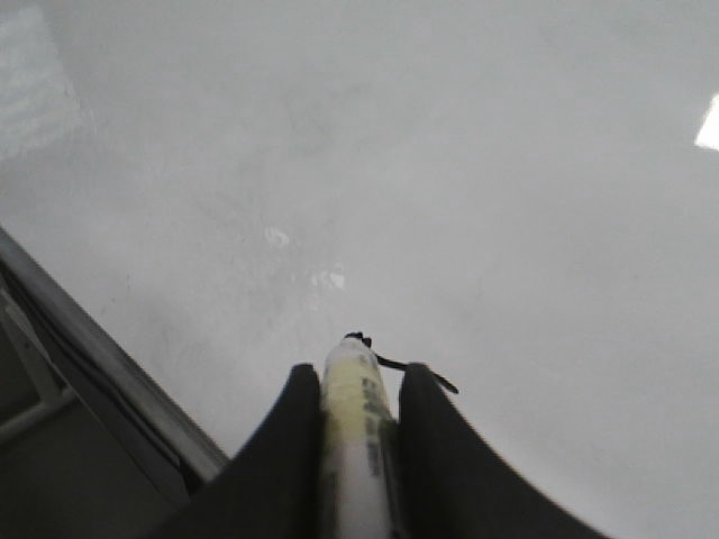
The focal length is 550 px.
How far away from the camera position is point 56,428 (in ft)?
4.406

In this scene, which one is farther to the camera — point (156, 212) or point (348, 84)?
point (156, 212)

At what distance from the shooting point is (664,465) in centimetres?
23.3

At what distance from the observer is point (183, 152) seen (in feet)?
1.268

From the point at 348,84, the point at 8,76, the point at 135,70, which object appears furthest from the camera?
the point at 8,76

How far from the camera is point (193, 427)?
0.339 meters

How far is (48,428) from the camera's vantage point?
1.344 m

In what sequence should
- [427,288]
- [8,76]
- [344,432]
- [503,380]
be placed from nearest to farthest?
1. [344,432]
2. [503,380]
3. [427,288]
4. [8,76]

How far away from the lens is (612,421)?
9.59 inches

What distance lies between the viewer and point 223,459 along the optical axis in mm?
324

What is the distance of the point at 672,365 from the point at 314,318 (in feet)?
0.592

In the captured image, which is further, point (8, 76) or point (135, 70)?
point (8, 76)

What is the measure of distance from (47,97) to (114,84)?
8.0cm

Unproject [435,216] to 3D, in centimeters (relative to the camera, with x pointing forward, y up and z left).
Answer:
(29.6, 2.2, -3.9)

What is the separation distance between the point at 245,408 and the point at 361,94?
200mm

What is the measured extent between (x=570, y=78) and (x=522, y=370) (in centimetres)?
14.7

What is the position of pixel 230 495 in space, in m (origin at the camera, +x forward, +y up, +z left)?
(0.070, -0.030, 0.017)

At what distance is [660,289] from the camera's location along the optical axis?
0.244 meters

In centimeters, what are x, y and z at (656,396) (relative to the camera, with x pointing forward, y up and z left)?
(23.8, -6.0, -12.5)

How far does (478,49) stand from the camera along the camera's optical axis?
303 millimetres

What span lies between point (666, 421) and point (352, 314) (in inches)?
6.21

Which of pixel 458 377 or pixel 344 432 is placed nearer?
pixel 344 432

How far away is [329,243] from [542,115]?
0.134 meters
